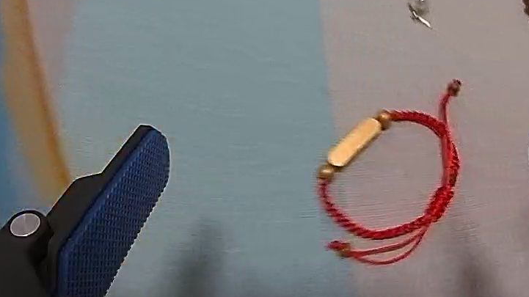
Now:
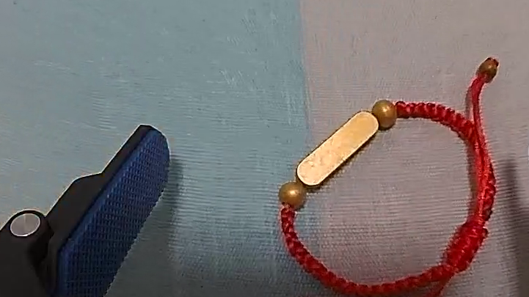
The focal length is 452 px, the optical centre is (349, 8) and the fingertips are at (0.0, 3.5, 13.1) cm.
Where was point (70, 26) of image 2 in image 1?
[152, 67]
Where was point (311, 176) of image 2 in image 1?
[338, 160]
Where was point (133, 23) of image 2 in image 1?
[201, 62]
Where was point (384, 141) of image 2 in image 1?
[384, 138]
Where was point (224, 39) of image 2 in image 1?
[271, 71]
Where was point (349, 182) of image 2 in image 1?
[361, 165]
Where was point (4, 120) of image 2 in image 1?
[102, 140]
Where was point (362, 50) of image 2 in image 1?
[367, 77]
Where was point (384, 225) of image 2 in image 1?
[387, 192]
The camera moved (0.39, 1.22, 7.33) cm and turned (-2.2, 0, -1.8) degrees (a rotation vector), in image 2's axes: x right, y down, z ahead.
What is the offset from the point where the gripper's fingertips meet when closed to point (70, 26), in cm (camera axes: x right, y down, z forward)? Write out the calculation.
Same point in image 1: (152, 67)
Lens distortion: too large to triangulate
Estimated depth ≈ 15.2 cm
Right of the camera ≈ -10.8 cm
Down from the camera ≈ 0.7 cm
From the fingertips = (right, down, depth) - fingertips = (-10.8, 0.7, 15.2) - (0.0, 3.5, 13.1) = (-10.8, -2.8, 2.1) cm
Between the fingers? no
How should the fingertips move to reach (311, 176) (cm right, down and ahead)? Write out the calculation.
Same point in image 1: (338, 160)
Lens distortion: small
Corrected for the turn = (338, 160) rotated by (2.2, 0, 1.8) degrees = (334, 141)
Shift in y = 141 - 176 = -35 px
Pixels from centre = 141 - 8 = 133 px
Depth = (focal length × move down - pixels from centre × move ahead) / shift = (452 × 1.22 - 133 × 7.33) / (-35) = (551.44 - 974.89) / (-35) = -423.45 / (-35) = 12.1 cm
Right of the camera ≈ -1.0 cm
Down from the camera ≈ 4.8 cm
From the fingertips = (right, down, depth) - fingertips = (-1.0, 4.8, 12.1) - (0.0, 3.5, 13.1) = (-1.0, 1.3, -1.0) cm
Between the fingers? yes
